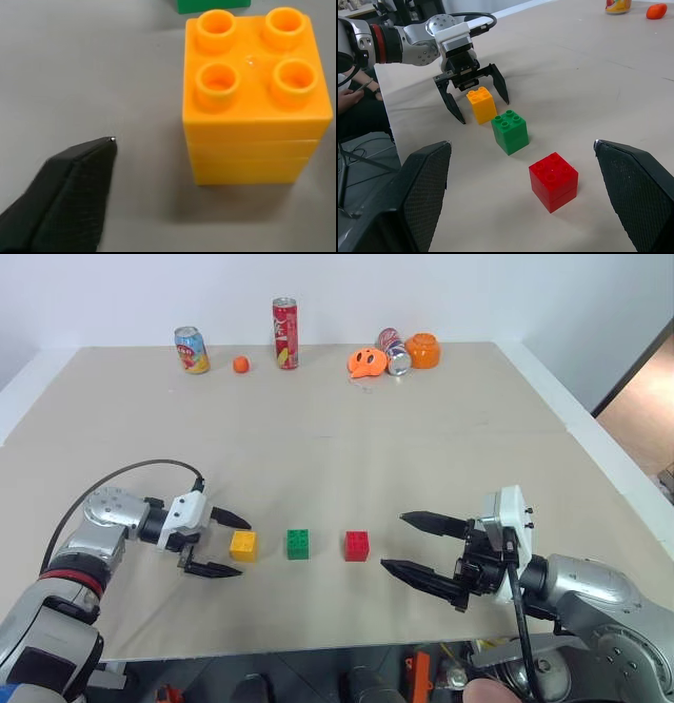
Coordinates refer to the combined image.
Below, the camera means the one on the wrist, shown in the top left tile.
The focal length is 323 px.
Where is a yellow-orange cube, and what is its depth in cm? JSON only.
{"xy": [253, 95], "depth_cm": 6.8}
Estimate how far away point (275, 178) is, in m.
0.089
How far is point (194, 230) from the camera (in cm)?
8.7
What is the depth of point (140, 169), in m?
0.096
